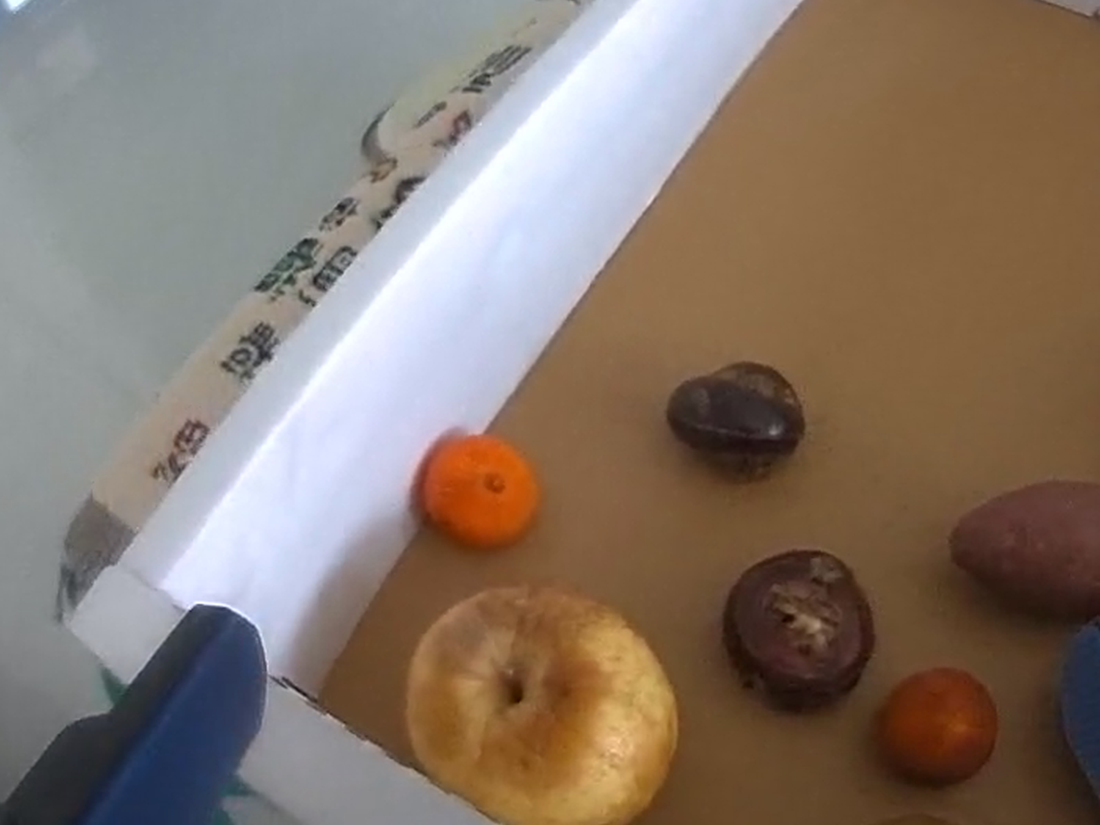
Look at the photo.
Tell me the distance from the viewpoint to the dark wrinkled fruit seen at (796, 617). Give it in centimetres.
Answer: About 25.1cm.
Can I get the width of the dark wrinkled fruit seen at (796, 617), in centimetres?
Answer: The dark wrinkled fruit seen at (796, 617): about 4.1cm.
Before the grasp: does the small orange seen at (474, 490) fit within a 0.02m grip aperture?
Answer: No.
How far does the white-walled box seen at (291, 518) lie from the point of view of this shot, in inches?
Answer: Roughly 8.9in.
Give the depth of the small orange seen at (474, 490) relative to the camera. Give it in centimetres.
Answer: Maybe 27.9cm.
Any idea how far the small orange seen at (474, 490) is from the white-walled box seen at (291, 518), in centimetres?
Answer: 6.4cm
